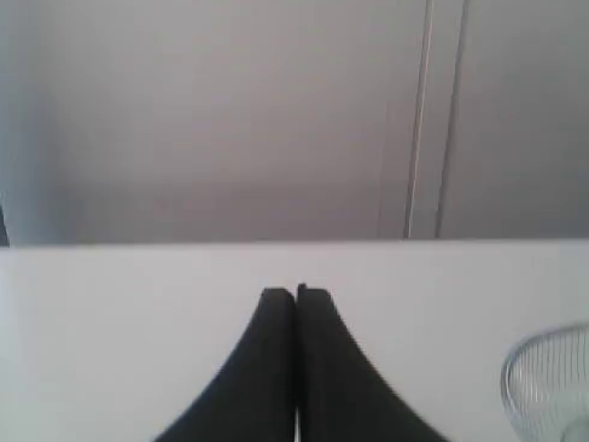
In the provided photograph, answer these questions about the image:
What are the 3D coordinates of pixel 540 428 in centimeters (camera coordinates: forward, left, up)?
(48.0, -18.9, -15.8)

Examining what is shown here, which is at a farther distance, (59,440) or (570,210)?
(570,210)

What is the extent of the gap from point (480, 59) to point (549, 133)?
0.181 metres

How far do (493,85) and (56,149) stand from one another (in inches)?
28.74

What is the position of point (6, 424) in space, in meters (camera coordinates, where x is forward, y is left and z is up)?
(0.493, 0.231, -0.162)

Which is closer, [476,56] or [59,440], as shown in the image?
[59,440]

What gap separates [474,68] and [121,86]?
22.43 inches

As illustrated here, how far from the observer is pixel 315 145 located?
3.268 ft

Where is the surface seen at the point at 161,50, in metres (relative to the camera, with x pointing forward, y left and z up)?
(0.919, 0.211, 0.269)

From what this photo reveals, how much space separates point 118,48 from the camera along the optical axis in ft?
3.005

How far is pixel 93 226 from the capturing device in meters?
1.062

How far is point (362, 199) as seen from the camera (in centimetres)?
104.5

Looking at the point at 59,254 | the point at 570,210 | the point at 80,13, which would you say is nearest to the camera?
the point at 59,254

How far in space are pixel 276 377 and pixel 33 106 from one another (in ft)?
3.247

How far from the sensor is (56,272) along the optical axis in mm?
701

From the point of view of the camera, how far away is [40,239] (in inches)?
42.24

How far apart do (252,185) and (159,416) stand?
57.0 cm

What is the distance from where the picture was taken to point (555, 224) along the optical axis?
1086 mm

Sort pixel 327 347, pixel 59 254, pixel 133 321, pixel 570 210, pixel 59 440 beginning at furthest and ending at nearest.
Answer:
pixel 570 210 → pixel 59 254 → pixel 133 321 → pixel 59 440 → pixel 327 347

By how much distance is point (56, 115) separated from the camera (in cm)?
96.2

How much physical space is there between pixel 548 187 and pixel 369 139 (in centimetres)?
33.1

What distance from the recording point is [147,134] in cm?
98.1
